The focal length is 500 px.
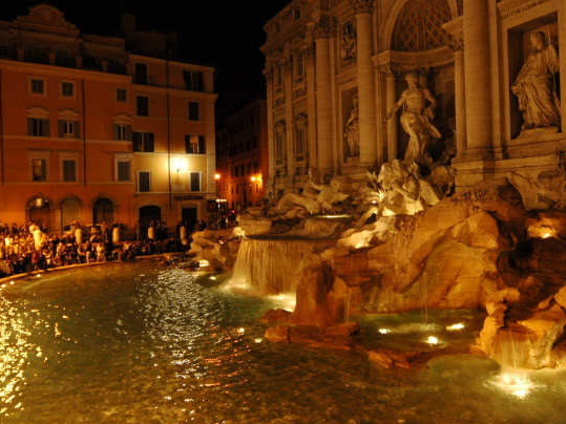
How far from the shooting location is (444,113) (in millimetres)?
18352

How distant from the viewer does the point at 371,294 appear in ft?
35.2

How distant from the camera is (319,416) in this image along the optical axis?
247 inches

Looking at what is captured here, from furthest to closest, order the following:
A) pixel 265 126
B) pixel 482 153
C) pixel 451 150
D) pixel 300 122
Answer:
1. pixel 265 126
2. pixel 300 122
3. pixel 451 150
4. pixel 482 153

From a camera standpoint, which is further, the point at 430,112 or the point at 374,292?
the point at 430,112

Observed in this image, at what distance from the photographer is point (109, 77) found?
30.8 m

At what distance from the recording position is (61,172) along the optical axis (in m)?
29.8

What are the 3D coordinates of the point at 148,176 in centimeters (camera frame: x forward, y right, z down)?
(3233, -830, -223)

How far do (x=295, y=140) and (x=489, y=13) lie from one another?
1374 centimetres

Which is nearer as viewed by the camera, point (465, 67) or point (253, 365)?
point (253, 365)

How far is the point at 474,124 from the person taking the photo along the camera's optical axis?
14455mm

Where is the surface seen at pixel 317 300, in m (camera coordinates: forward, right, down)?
(10.33, 0.73, 1.81)

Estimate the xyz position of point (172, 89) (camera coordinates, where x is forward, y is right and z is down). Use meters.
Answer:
(33.16, -7.06, -7.96)

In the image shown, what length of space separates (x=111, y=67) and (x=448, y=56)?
21671 millimetres

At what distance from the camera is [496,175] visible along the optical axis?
1398 cm

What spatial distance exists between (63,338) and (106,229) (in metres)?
18.1

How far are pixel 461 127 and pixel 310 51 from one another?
423 inches

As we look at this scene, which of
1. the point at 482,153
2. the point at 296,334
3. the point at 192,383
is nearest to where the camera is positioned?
the point at 192,383

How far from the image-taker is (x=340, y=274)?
10.7m

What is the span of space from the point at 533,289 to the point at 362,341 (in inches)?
122

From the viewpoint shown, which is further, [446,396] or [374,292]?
[374,292]

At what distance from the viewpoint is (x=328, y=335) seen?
917 centimetres

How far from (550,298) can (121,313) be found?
361 inches
